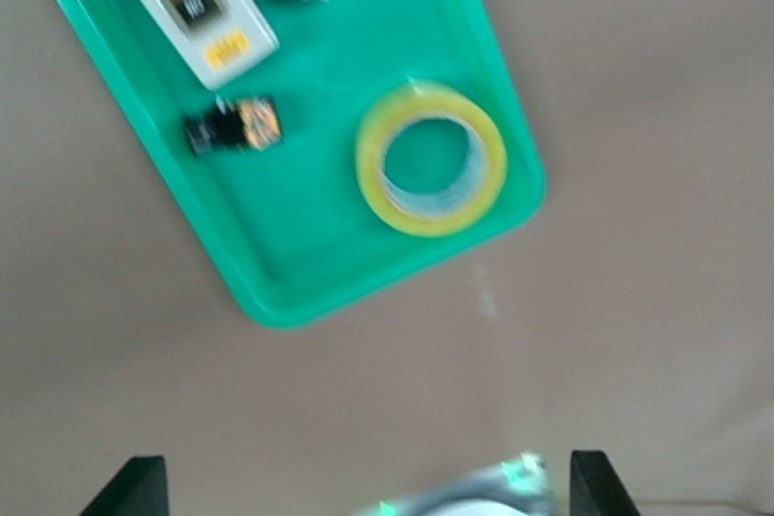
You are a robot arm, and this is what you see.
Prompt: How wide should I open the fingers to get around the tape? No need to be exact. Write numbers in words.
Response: five inches

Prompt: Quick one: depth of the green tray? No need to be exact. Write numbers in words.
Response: twenty-two inches

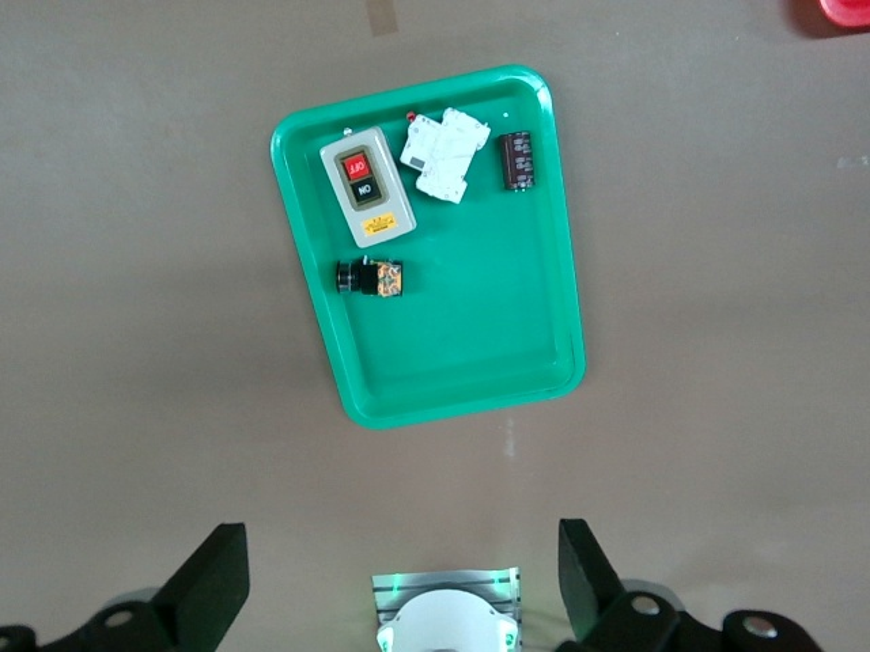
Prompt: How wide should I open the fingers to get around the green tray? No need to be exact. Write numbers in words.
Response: ten inches

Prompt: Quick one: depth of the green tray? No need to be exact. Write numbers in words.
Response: twenty-two inches

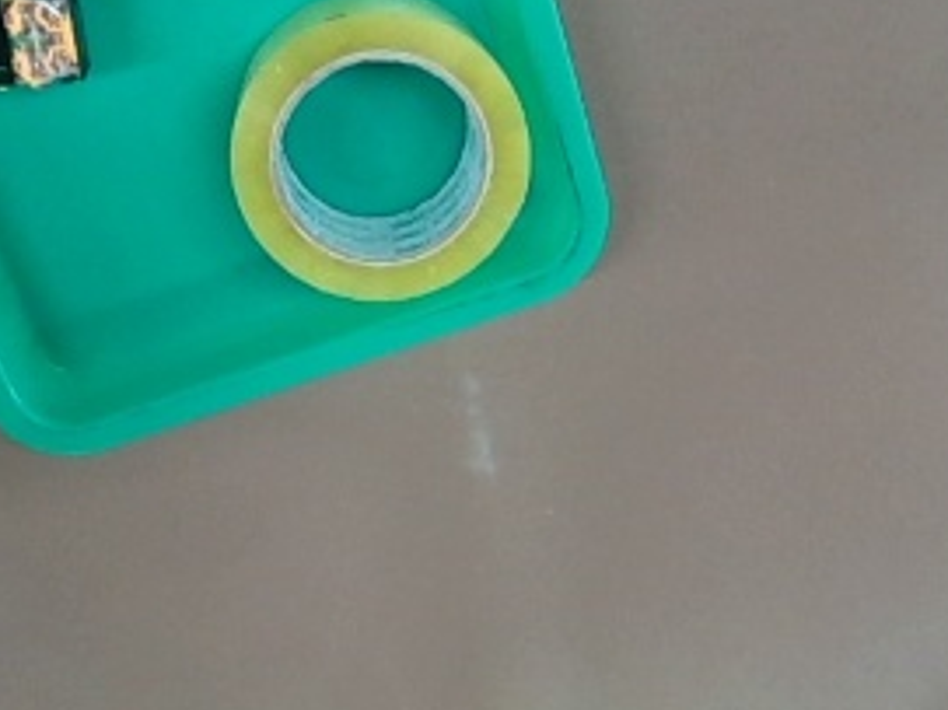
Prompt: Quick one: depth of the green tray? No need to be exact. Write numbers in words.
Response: twenty-two inches

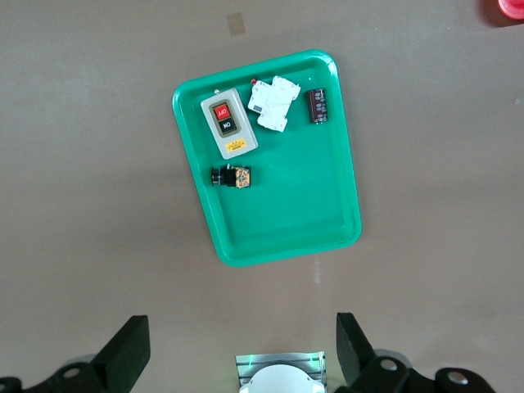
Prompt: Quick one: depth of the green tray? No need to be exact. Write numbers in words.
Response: twenty-two inches

